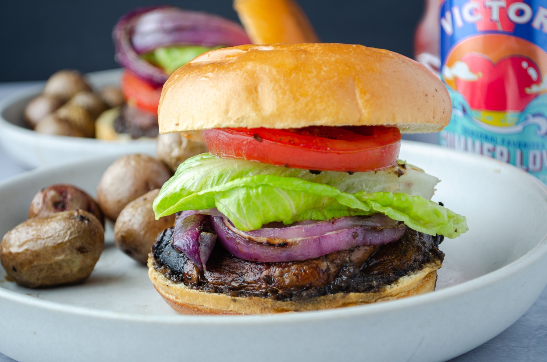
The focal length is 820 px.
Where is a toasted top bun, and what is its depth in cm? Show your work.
Pixel: (302, 89)
Edge pixels: (162, 91), (447, 91)
Size in the image = 447 − 162 = 285 px
True size ≈ 9.8 cm
Distance from the camera = focal length × true size ÷ size in the image = 820 × 9.8 ÷ 285 = 28.2 cm
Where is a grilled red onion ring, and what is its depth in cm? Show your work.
Pixel: (306, 237)
Edge pixels: (221, 243), (403, 231)
Size in the image = √((403 − 221)² + (243 − 231)²) = 182 px
True size ≈ 6.5 cm
Distance from the camera = focal length × true size ÷ size in the image = 820 × 6.5 ÷ 182 = 29.3 cm
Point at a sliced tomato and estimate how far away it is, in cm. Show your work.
Pixel: (311, 147)
Edge pixels: (206, 144), (398, 149)
Size in the image = √((398 − 206)² + (149 − 144)²) = 192 px
True size ≈ 6.8 cm
Distance from the camera = focal length × true size ÷ size in the image = 820 × 6.8 ÷ 192 = 29.0 cm
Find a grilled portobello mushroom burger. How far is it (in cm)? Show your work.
Pixel: (299, 181)
Edge pixels: (150, 268), (448, 96)
Size in the image = √((448 − 150)² + (268 − 96)²) = 344 px
True size ≈ 12.2 cm
Distance from the camera = focal length × true size ÷ size in the image = 820 × 12.2 ÷ 344 = 29.1 cm
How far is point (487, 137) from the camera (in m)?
0.391
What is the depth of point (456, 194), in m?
0.384
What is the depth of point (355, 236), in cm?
29.2
